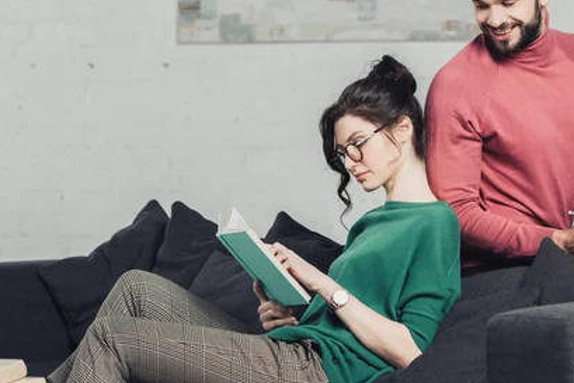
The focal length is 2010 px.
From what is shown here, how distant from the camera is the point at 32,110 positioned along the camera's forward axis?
7641 millimetres

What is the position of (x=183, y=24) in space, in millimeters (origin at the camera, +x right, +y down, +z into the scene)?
(-384, -618, 7441)

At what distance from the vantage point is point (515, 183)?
4.74 meters

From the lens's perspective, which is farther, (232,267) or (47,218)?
(47,218)

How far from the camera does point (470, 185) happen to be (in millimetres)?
4606

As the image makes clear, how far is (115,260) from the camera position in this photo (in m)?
5.91

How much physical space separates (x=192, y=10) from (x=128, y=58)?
1.01 feet

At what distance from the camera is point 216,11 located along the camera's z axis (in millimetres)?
7382

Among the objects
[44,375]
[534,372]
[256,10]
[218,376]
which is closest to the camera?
[534,372]

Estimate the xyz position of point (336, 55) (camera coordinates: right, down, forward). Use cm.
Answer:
(18, -49, 721)

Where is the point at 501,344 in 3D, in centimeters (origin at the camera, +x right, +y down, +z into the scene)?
(34, 24, 318)

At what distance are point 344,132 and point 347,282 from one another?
358 mm

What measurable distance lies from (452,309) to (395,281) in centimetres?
17

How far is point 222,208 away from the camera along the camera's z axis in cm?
733

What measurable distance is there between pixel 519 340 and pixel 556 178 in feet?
5.39

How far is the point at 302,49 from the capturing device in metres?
7.25

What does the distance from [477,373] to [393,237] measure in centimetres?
37

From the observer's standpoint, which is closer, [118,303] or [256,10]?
[118,303]

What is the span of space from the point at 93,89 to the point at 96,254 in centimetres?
167

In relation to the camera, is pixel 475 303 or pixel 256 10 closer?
pixel 475 303

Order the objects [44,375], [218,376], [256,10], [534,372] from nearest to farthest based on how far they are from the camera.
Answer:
[534,372]
[218,376]
[44,375]
[256,10]

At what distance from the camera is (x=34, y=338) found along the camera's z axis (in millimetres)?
5836

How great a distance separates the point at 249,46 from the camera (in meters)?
7.34
